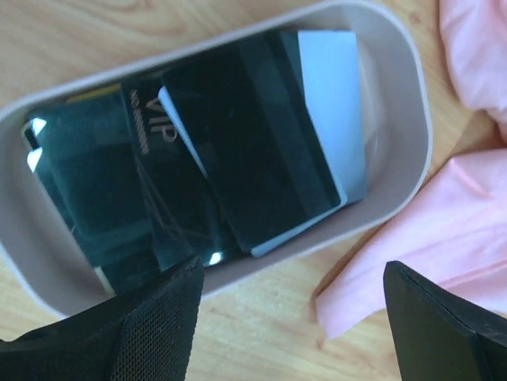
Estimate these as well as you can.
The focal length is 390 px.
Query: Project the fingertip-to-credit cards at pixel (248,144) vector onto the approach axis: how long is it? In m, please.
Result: 0.054
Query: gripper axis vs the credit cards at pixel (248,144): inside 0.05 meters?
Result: yep
